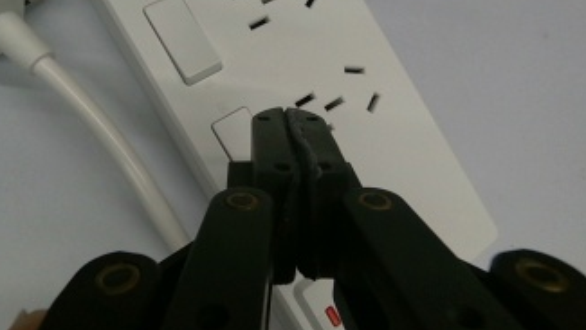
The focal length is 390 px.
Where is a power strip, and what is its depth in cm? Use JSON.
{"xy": [233, 8], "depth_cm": 13.5}
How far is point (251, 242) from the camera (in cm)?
6.2
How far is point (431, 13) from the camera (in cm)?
18.5
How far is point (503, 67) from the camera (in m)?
0.190
